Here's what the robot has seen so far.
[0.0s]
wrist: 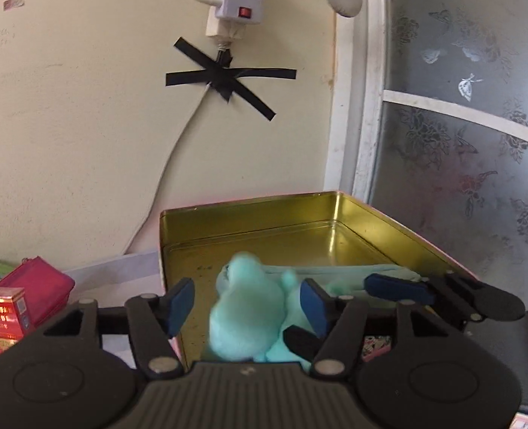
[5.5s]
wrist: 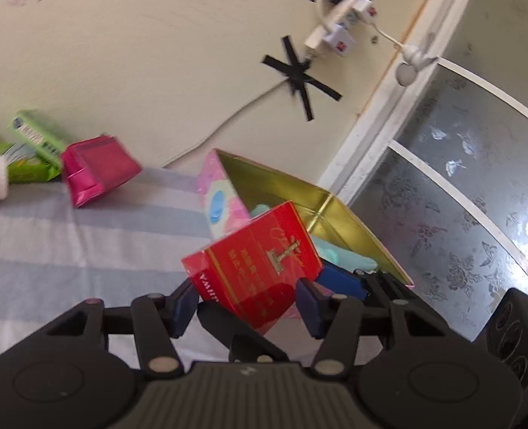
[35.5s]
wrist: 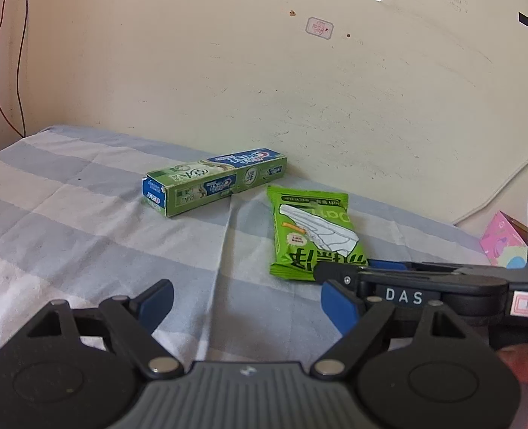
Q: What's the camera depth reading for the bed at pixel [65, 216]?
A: Depth: 20.9 cm.
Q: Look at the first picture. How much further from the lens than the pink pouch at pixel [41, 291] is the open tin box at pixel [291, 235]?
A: by 24.5 cm
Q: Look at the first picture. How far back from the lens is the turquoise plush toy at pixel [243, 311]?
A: Looks like 19.8 cm.
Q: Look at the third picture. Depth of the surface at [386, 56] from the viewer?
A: Close to 30.9 cm.
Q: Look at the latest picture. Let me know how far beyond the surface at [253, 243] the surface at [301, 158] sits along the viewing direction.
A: 15.5 cm more distance.
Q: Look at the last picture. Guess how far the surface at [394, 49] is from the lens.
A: Looks like 30.1 cm.
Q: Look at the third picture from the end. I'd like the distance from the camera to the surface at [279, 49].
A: 42.0 cm.
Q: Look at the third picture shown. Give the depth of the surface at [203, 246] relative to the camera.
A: 22.7 cm or so.
